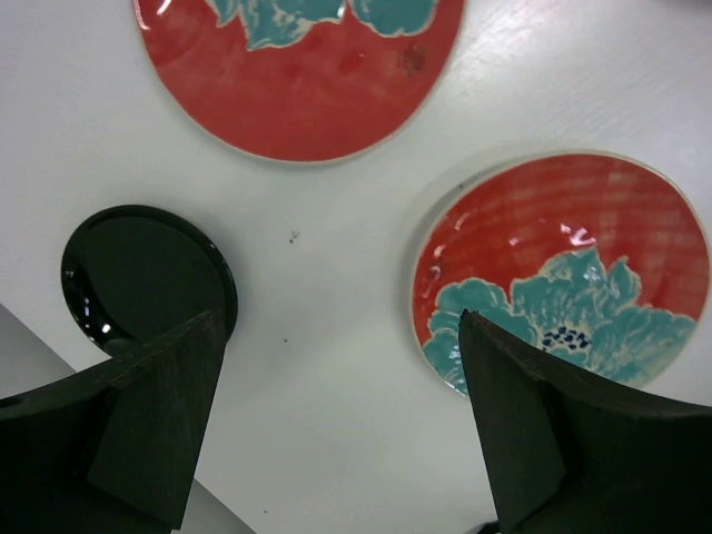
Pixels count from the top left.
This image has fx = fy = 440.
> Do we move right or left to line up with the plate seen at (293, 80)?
Left, that's it.
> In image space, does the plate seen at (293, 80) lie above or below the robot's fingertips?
The plate seen at (293, 80) appears above the robot's fingertips in the shot.
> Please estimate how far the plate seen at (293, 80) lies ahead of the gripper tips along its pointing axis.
About 20.9 cm.
